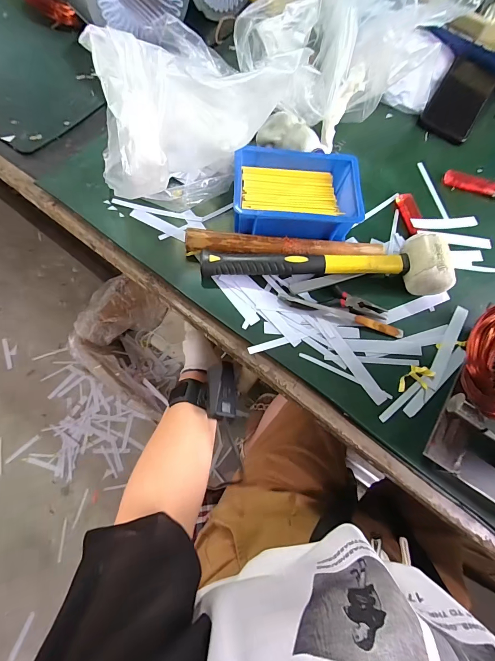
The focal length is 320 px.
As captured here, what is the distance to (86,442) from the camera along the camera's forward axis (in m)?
1.017

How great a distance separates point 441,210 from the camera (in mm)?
433

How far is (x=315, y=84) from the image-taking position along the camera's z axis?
431 millimetres

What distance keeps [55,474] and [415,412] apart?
1068mm

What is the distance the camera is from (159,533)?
257mm

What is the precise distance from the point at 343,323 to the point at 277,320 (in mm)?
77

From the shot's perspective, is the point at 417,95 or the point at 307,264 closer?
the point at 307,264

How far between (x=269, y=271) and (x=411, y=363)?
190mm

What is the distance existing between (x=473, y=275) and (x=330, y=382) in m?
0.246

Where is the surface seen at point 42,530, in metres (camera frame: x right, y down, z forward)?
(-0.597, 0.582, 0.922)

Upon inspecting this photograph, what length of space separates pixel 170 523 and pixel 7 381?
1.071 meters

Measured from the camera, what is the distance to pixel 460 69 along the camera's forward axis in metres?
0.542

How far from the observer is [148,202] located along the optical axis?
0.392m

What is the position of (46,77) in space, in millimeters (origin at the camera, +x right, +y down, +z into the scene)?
(-285, -358, 448)

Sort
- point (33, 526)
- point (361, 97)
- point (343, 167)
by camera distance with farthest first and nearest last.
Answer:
1. point (33, 526)
2. point (361, 97)
3. point (343, 167)

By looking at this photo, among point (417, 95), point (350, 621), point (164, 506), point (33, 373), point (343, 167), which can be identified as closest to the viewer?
point (350, 621)

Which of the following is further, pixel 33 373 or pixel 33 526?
pixel 33 373

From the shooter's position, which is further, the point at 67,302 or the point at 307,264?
the point at 67,302

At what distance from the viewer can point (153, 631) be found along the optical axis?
0.584 feet

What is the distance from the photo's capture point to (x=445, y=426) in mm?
309

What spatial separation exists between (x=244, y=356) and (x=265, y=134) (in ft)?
0.953

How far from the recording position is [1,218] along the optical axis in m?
1.265

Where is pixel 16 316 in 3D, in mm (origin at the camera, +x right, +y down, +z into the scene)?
(-826, -49, 1130)
